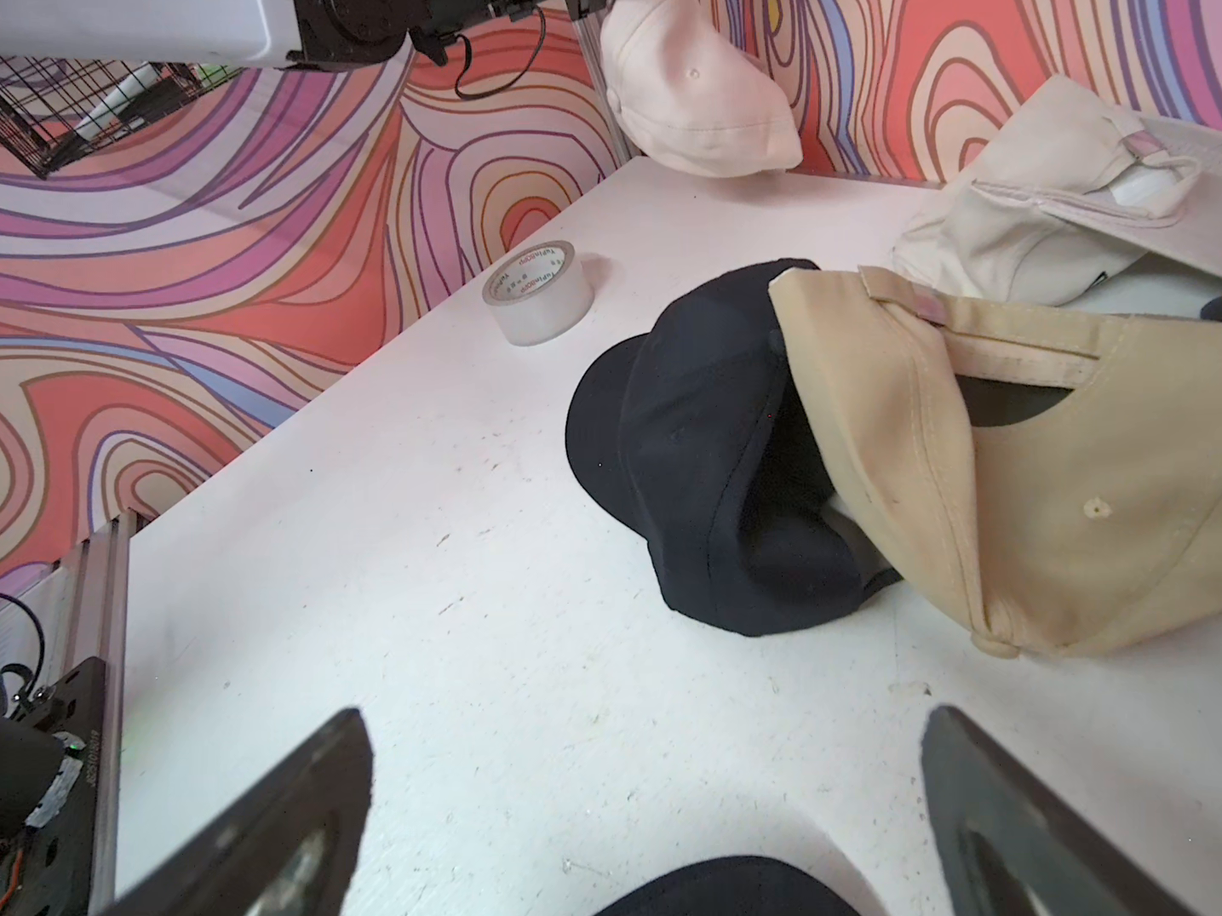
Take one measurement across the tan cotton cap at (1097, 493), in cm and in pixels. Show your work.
Actual size ≈ 13.5 cm
Edge pixels: (1074, 654), (1123, 315)
Apparent size = √((1123 − 1074)² + (654 − 315)²) = 343 px
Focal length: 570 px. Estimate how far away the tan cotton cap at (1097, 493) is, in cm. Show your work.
Distance from the camera = focal length × actual size / apparent size = 570 × 13.5 / 343 = 22.4 cm
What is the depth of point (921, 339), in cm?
24.8
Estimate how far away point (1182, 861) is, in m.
0.185
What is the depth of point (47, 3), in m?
0.249
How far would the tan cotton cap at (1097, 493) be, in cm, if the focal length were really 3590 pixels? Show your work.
Distance from the camera = focal length × actual size / apparent size = 3590 × 13.5 / 343 = 141.3 cm
